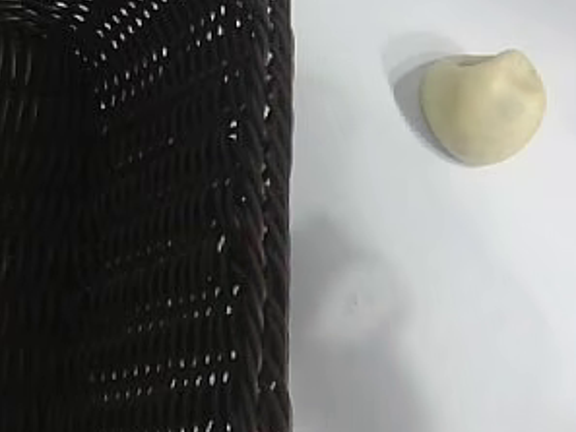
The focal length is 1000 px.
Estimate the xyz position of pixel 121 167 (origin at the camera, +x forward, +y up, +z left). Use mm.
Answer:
(374, 18, 62)

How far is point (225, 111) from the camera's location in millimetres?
318

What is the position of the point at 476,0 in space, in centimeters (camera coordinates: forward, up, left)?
(53.0, 11.4, -9.9)

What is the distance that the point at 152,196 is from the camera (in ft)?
1.135

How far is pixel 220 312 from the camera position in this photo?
0.289 metres

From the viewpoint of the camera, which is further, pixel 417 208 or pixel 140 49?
pixel 417 208

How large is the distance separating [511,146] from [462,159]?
23mm

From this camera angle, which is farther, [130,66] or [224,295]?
[130,66]

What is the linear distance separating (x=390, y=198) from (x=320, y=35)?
8.4 centimetres

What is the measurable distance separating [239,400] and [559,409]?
0.238 meters

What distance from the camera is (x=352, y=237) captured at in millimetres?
440

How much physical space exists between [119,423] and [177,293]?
4.9 cm

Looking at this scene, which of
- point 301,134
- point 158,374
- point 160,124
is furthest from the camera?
point 301,134

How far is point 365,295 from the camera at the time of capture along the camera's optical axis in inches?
16.99

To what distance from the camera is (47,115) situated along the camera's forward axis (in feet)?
1.290

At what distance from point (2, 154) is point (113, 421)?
0.386ft

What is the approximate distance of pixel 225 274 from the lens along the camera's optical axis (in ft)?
0.959

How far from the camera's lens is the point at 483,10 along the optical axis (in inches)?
20.91

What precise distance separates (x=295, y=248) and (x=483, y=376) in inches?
4.06

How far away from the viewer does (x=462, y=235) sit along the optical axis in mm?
468

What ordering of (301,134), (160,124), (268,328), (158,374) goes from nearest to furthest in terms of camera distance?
(268,328)
(158,374)
(160,124)
(301,134)

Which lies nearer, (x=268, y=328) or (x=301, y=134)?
(x=268, y=328)

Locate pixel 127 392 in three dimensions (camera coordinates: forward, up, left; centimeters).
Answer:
(32.7, -5.8, 5.3)
